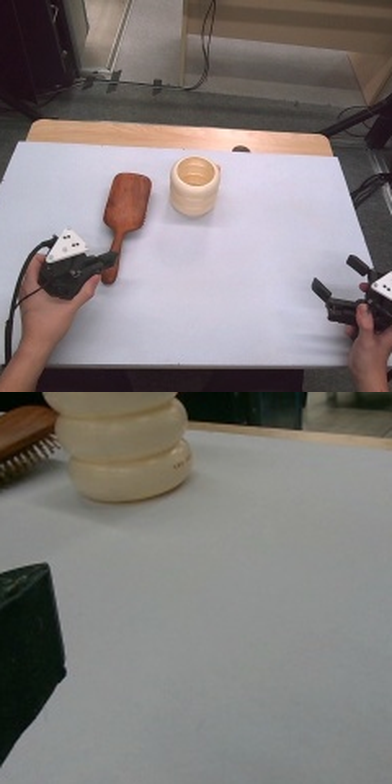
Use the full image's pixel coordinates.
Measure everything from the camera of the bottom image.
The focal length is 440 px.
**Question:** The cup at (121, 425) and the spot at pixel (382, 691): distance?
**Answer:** about 0.254 metres

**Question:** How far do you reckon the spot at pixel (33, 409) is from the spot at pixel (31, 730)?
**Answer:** about 0.354 metres

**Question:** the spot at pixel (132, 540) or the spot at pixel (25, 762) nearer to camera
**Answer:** the spot at pixel (25, 762)

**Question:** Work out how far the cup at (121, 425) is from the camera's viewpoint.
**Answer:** about 0.322 metres

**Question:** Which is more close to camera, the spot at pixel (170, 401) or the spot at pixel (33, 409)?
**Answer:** the spot at pixel (170, 401)

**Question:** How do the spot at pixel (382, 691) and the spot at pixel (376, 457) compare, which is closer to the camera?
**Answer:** the spot at pixel (382, 691)

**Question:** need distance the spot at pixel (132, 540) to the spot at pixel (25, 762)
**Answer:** about 0.168 metres

